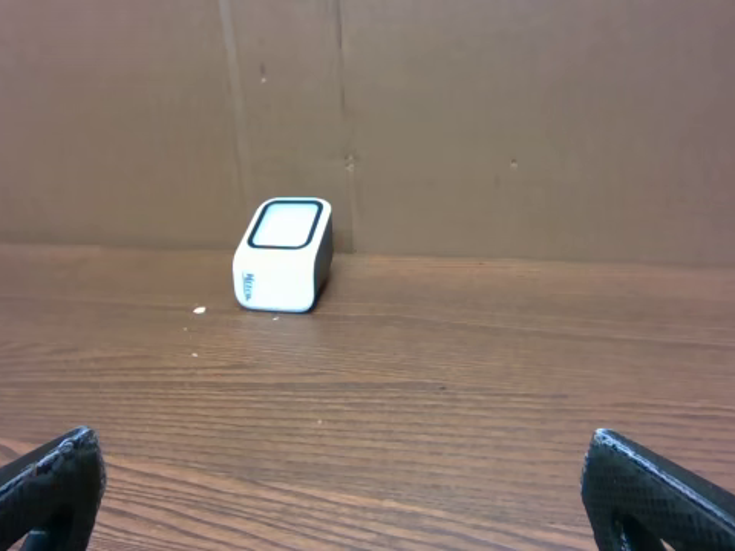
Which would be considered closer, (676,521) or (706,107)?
(676,521)

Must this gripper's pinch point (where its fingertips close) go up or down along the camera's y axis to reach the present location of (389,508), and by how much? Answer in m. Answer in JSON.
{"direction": "down", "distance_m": 0.108}

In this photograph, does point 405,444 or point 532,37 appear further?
point 532,37

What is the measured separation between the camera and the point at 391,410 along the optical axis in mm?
383

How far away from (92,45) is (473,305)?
0.587 m

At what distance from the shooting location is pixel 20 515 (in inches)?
2.73

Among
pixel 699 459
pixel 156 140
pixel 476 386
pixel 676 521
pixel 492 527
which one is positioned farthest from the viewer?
pixel 156 140

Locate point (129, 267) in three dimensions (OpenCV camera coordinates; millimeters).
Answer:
(-327, -12, 662)

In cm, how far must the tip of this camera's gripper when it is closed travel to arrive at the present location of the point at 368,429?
28.3

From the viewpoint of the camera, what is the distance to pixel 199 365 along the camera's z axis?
0.448 m

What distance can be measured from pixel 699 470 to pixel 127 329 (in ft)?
1.651

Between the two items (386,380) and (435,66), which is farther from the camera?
(435,66)

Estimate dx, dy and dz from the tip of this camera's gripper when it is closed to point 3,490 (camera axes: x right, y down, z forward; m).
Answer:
(-0.045, -0.004, -0.028)

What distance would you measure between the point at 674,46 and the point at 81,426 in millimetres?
649

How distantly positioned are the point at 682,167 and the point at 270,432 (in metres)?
0.511

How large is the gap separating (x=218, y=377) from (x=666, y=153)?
52.1 centimetres

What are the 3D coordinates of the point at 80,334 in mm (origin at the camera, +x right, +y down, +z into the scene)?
(-303, 62, 505)

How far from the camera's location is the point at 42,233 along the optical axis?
775 millimetres

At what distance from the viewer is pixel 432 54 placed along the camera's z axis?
1.824ft

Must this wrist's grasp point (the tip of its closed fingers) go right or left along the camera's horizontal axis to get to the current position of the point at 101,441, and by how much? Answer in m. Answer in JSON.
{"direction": "left", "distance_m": 0.194}

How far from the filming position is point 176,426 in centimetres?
37.5

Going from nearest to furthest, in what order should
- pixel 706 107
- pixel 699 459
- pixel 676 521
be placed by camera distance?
pixel 676 521 < pixel 699 459 < pixel 706 107

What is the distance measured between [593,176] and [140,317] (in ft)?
1.748

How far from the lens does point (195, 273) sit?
63.5 centimetres

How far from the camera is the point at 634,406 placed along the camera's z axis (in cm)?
37.8

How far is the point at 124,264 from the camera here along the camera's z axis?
67.4 centimetres

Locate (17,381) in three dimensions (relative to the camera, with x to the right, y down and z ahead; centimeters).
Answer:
(-32.0, 9.7, 43.4)
